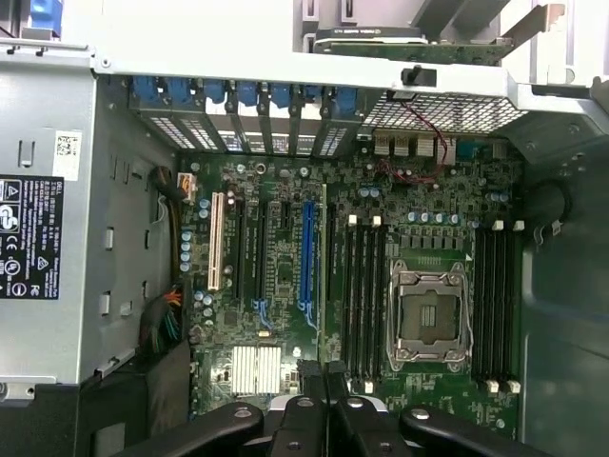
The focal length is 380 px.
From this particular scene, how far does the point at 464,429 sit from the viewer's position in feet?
0.281

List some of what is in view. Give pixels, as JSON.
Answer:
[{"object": "ram", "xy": [324, 276]}]

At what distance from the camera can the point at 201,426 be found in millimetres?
84

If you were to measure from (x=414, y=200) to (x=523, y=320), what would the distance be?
0.155 meters

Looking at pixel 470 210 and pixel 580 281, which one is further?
pixel 470 210

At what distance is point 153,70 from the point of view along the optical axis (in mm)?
195

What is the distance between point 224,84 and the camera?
22.8 centimetres

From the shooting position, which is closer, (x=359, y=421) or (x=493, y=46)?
(x=359, y=421)

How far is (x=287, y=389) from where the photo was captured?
1.120 feet

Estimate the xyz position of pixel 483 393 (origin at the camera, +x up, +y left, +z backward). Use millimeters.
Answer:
(-152, -171, -352)

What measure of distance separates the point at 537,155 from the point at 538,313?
14.3cm

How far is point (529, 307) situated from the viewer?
348 mm

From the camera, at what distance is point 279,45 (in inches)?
14.48

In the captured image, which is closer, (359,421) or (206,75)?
(359,421)

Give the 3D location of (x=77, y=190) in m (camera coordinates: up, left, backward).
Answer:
(0.022, 0.120, -0.197)

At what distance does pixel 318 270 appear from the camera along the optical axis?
1.098 feet

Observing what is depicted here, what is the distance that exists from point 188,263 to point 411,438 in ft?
0.927

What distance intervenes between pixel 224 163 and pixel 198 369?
0.190m
